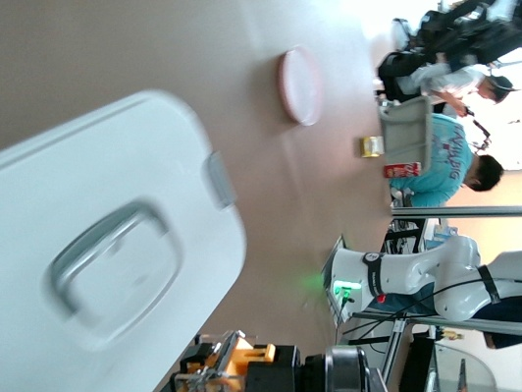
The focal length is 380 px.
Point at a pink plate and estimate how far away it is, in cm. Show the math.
Location: (299, 73)
Edge pixels: (294, 49), (307, 125)
Size in pixels = √((307 - 294)² + (125 - 49)²) = 77 px
Real size ≈ 18.1 cm
Distance from the camera = focal length × real size / size in pixels = 380 × 18.1 / 77 = 89.3 cm
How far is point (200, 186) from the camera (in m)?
0.435
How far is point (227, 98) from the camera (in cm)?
69.4
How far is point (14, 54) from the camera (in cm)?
37.8
